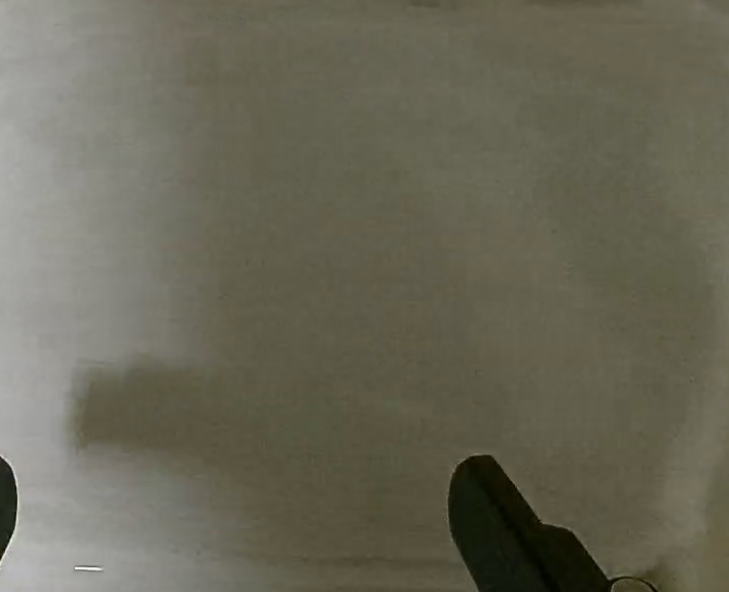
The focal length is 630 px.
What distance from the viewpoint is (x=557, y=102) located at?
0.138 metres

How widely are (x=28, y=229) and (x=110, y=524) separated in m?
0.070

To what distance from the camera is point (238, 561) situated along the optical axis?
0.418ft

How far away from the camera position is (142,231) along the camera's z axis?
12.9 centimetres

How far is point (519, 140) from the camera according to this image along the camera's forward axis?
13.7 cm

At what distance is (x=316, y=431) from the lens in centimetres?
13.0

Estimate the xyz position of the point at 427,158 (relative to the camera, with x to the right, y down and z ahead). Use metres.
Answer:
(0.014, -0.030, 0.135)

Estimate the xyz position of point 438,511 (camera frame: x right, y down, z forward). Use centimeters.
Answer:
(1.7, 4.6, 13.2)

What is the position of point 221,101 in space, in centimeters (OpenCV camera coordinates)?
(-3.0, -4.3, 13.1)

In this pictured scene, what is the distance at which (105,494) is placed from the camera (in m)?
0.126

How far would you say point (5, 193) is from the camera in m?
0.128

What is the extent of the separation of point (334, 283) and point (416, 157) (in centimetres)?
3.3

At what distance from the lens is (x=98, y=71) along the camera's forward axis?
13.0 cm

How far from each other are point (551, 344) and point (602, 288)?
1.8 cm

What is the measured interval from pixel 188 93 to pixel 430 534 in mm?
111

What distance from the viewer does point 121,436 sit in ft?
0.417

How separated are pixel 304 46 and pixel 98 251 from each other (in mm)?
65

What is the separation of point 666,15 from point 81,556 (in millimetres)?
196
